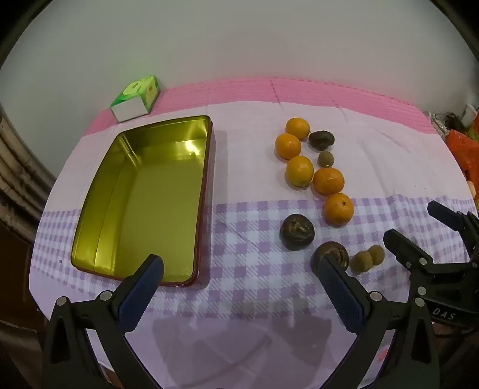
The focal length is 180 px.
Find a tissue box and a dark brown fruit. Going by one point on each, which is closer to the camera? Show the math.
Tissue box: pixel (135, 101), depth ≈ 33.2 cm
Dark brown fruit: pixel (296, 230), depth ≈ 18.6 cm
Depths: 18.6 < 33.2
Closer: dark brown fruit
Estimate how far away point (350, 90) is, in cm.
39.2
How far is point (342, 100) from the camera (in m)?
0.364
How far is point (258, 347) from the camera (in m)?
0.143
